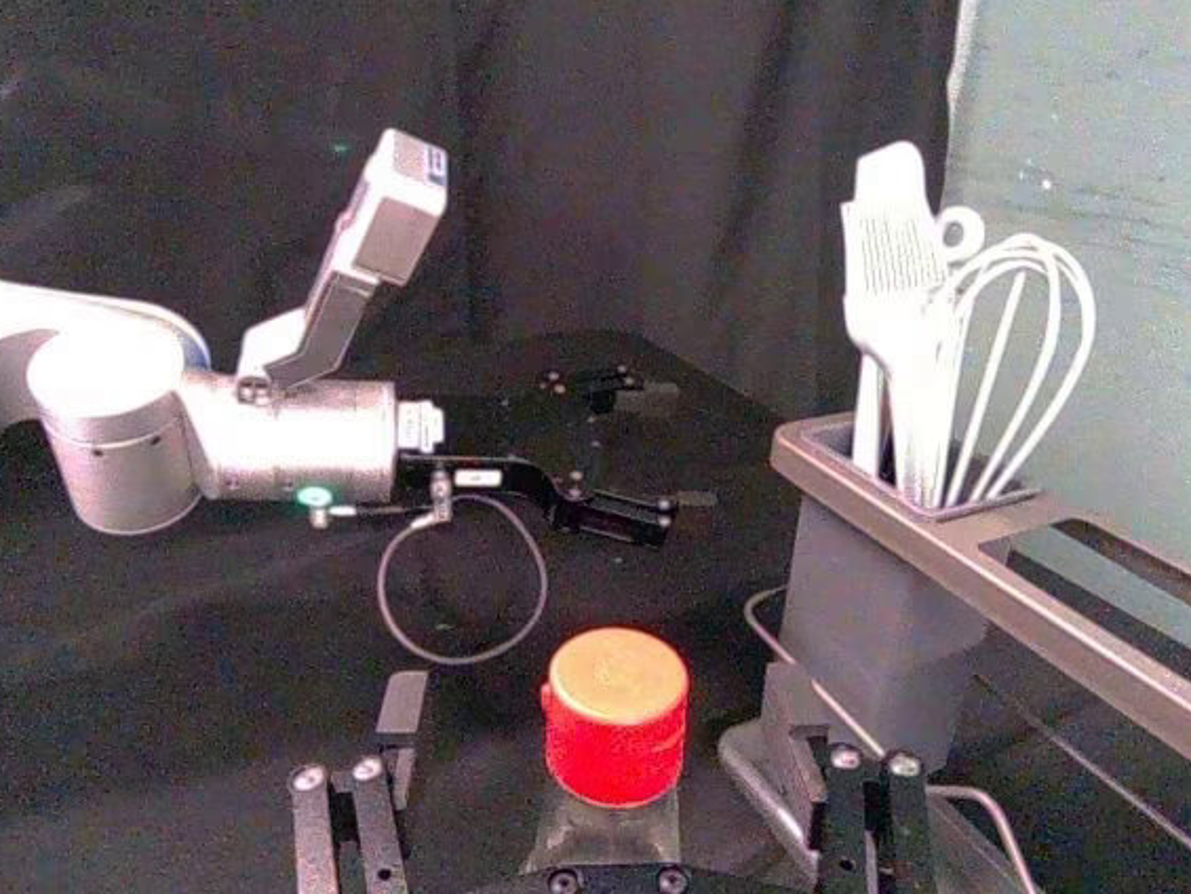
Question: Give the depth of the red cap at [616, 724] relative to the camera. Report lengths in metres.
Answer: 0.159

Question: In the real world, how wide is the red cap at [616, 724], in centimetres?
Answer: 2.9

